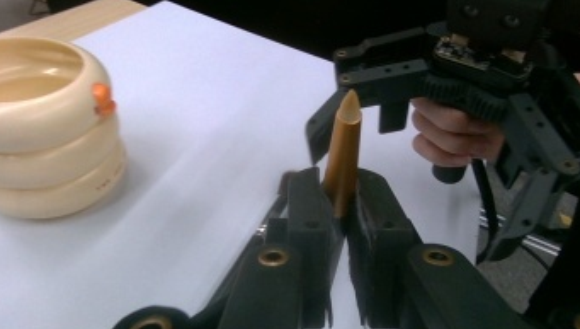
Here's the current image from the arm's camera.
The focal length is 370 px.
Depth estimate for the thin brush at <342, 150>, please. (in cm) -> 8.7 cm
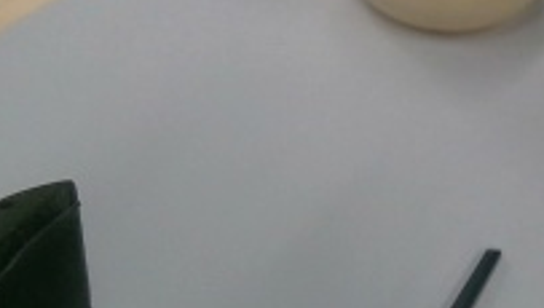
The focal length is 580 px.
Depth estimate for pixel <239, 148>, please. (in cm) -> 26.1 cm
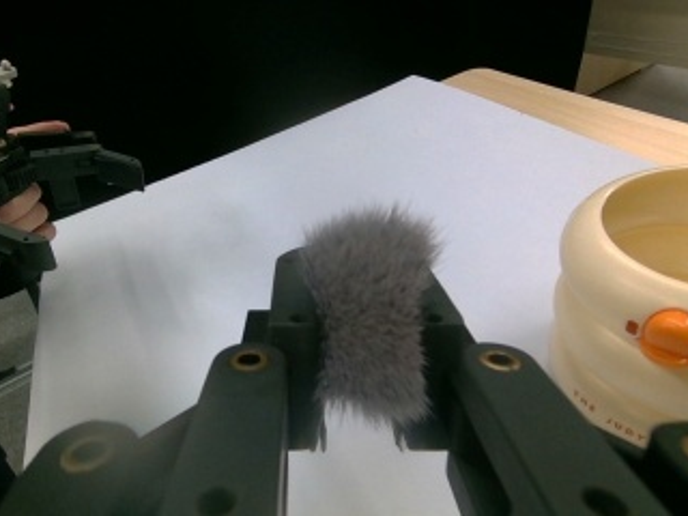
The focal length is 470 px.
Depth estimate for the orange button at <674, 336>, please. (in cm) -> 16.5 cm
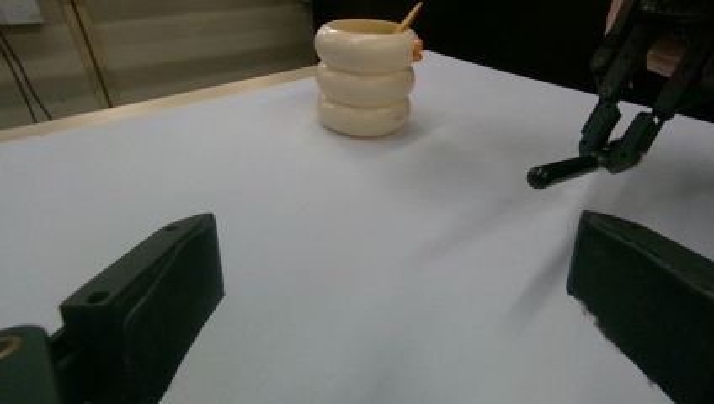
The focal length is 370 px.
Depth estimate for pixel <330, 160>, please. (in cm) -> 33.6 cm
